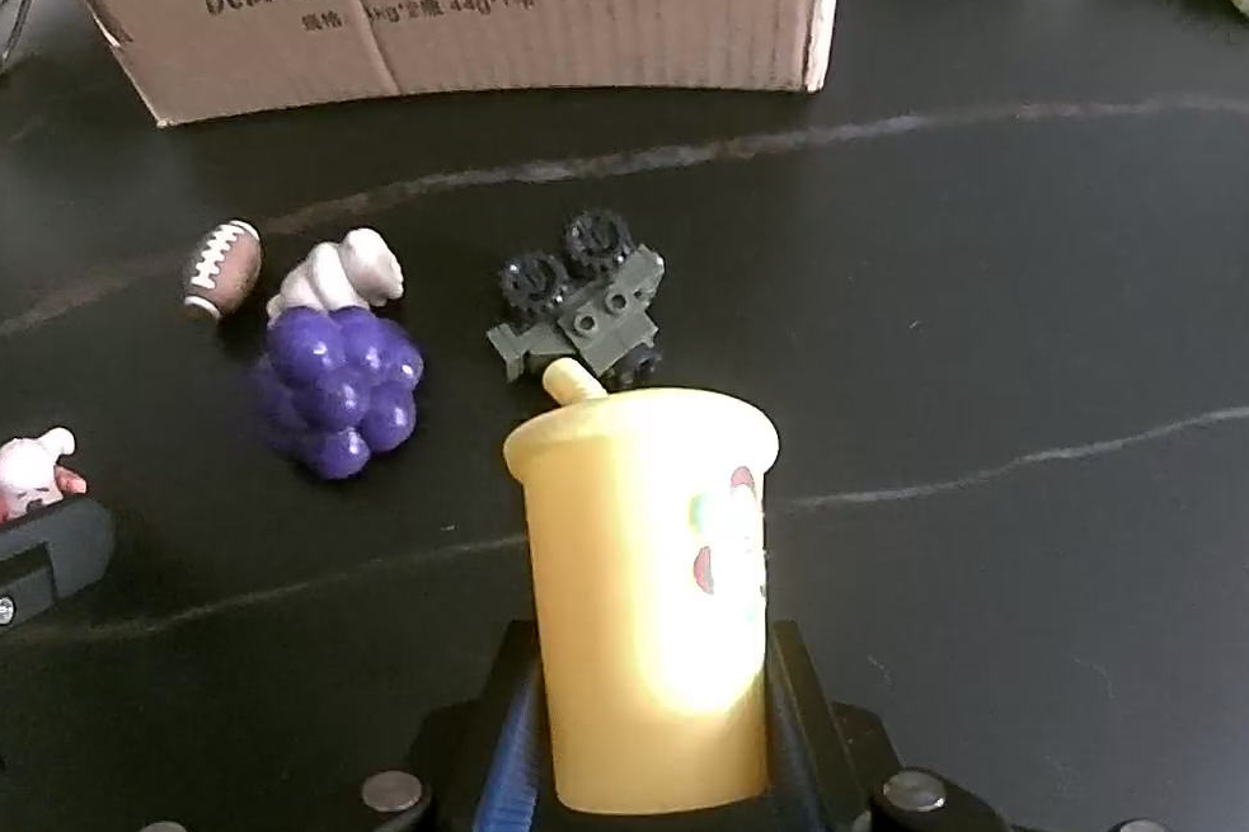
A point further along the ray from the yellow cup @ column 642, row 485 past the small football @ column 225, row 268 lies on which side of the small football @ column 225, row 268, right or left? Format: JSON
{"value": "left"}
Suppose a depth sensor read the yellow cup @ column 642, row 485 as exactly as far away as the small football @ column 225, row 268, and the reading for the small football @ column 225, row 268 was accurate. Was the reading for the yellow cup @ column 642, row 485 too high or too low? Format: JSON
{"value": "too high"}
If the small football @ column 225, row 268 were stacked directly on top of the yellow cup @ column 642, row 485, which way would the small football @ column 225, row 268 have to shift sideways in the image: right or left? Format: JSON
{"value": "right"}
